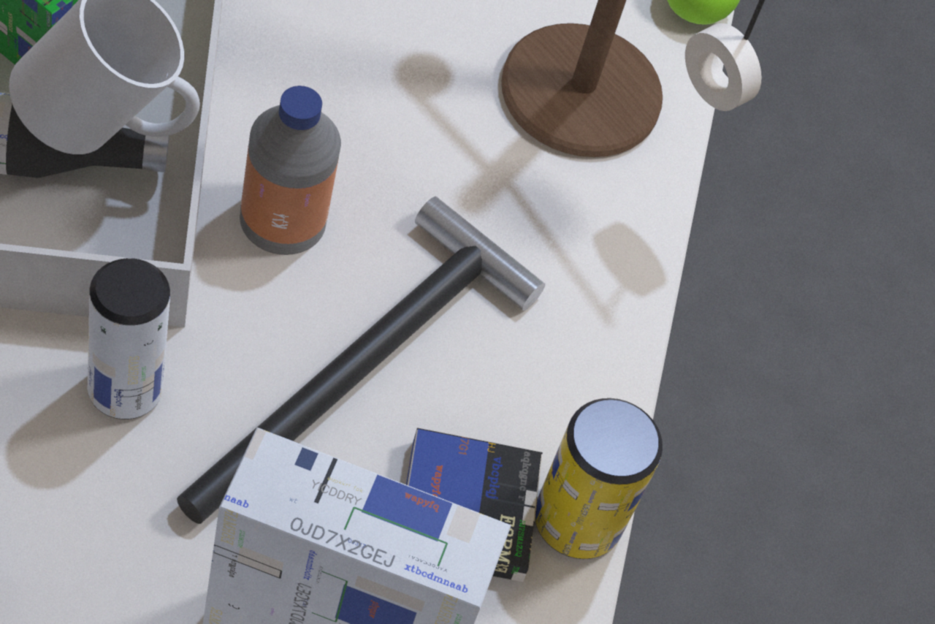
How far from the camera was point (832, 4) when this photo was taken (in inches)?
107.91

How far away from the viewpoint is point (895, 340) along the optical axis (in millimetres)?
2454

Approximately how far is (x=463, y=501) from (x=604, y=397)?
0.516 ft

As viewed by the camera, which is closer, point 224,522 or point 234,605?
point 224,522

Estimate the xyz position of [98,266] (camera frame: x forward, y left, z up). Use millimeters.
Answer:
(1433, 260, 32)

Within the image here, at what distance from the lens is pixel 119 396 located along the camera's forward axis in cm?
141.6

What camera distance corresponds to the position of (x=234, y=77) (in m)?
1.631

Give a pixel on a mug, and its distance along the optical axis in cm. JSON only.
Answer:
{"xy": [90, 90], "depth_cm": 142.7}

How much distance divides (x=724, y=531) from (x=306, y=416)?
93.2 cm

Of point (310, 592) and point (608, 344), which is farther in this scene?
point (608, 344)

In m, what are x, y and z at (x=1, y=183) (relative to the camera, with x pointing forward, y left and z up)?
(1.535, 0.351, 0.097)

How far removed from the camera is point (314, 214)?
1514 mm

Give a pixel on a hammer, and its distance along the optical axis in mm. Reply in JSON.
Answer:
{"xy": [380, 340], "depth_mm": 1489}

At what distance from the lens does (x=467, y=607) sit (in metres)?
1.179

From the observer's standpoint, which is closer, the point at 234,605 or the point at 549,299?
the point at 234,605

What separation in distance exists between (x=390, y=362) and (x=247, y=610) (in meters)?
0.287

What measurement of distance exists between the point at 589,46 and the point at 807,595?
862 millimetres

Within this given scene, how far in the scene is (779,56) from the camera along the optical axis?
2673 millimetres

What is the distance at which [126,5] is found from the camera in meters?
1.472
